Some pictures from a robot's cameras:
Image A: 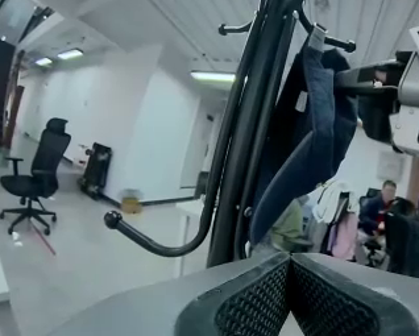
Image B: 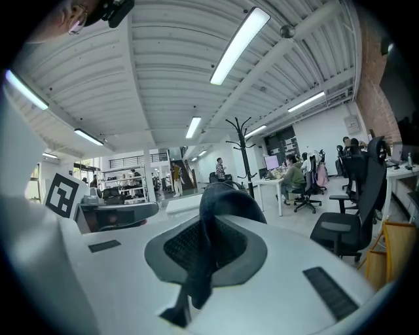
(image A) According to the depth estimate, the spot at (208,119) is 477 centimetres from the camera.
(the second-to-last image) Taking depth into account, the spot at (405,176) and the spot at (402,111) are 472 centimetres apart.
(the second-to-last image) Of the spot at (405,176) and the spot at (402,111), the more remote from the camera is the spot at (405,176).
